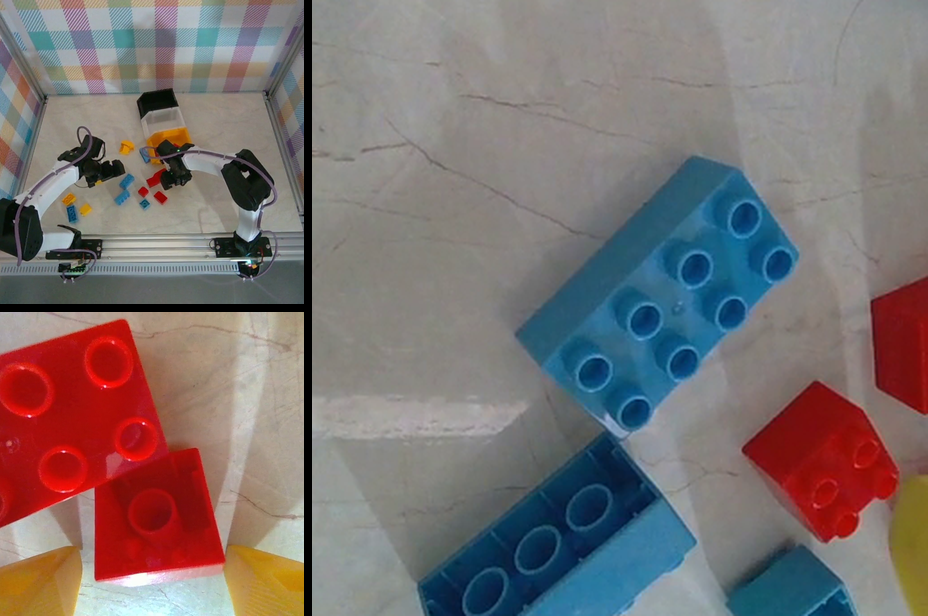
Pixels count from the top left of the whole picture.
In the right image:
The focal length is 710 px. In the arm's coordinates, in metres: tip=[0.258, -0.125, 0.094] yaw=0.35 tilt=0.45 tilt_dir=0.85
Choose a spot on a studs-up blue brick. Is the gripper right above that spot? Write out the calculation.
Studs-up blue brick: pixel (660, 289)
Going straight down, the gripper lands at: (432, 325)
Offset right in the image ≈ 0.048 m
Offset up in the image ≈ 0.008 m
Image right, in the arm's axes = (cos(yaw), sin(yaw)) = (cos(0.35), sin(0.35)) = (0.939, 0.343)
Image up, in the arm's axes = (-sin(yaw), cos(yaw)) = (-0.343, 0.939)
Move = offset right · image right + offset up · image up = 0.048 · (0.939, 0.343) + 0.008 · (-0.343, 0.939) = (0.042, 0.024) m
Target = tip + move = (0.258, -0.125) + (0.042, 0.024) = (0.300, -0.101) m
Length of the move = √(0.042² + 0.024²) = 0.048 m
Lined up (within 0.02 m)? 0.048 ≥ 0.02, so no
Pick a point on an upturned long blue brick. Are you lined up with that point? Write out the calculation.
Upturned long blue brick: pixel (556, 578)
Going straight down, the gripper lands at: (432, 325)
Offset right in the image ≈ 0.022 m
Offset up in the image ≈ -0.059 m
Image right, in the arm's axes = (cos(yaw), sin(yaw)) = (cos(0.35), sin(0.35)) = (0.939, 0.343)
Image up, in the arm's axes = (-sin(yaw), cos(yaw)) = (-0.343, 0.939)
Move = offset right · image right + offset up · image up = 0.022 · (0.939, 0.343) + (-0.059) · (-0.343, 0.939) = (0.041, -0.048) m
Target = tip + move = (0.258, -0.125) + (0.041, -0.048) = (0.299, -0.173) m
Length of the move = √(0.041² + (-0.048)²) = 0.063 m
Lined up (within 0.02 m)? 0.063 ≥ 0.02, so no
